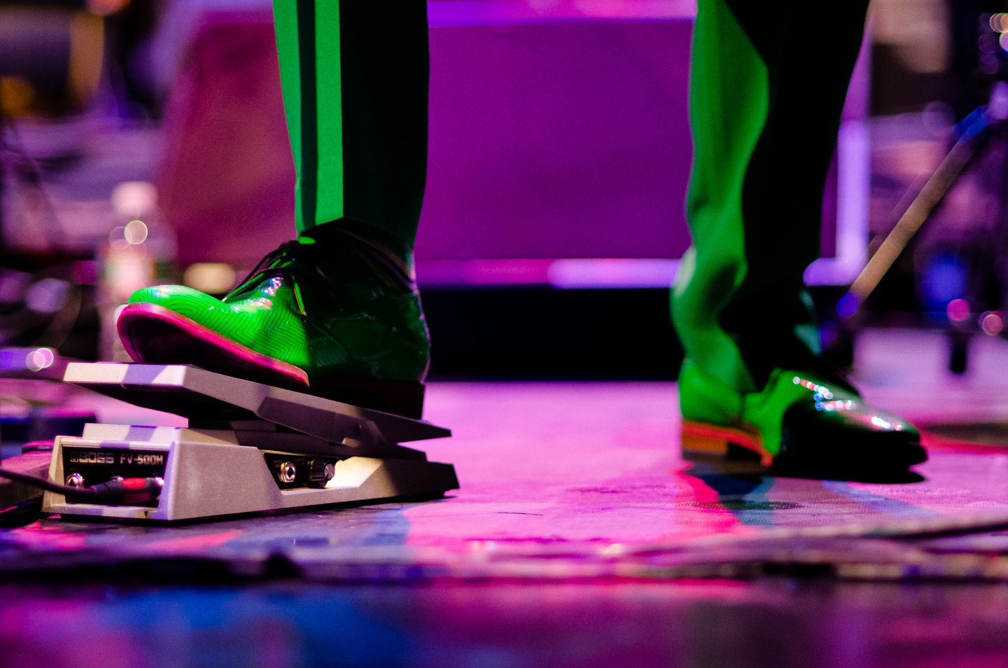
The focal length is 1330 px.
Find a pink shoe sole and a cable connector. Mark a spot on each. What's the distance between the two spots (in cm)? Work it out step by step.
Pink shoe sole: pixel (249, 364), depth ≈ 90.7 cm
Cable connector: pixel (126, 491), depth ≈ 88.1 cm
Difference in the image plane ≈ 11.3 cm
Depth difference = 90.7 - 88.1 = 2.6 cm
Straight-line distance = √(difference in the image plane² + depth difference²) = √(11.3² + 2.6²) = 11.6 cm
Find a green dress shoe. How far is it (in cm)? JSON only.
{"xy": [298, 325], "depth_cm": 95.6}
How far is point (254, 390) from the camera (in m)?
0.91
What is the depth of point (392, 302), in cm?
101.9
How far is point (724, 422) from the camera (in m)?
1.24
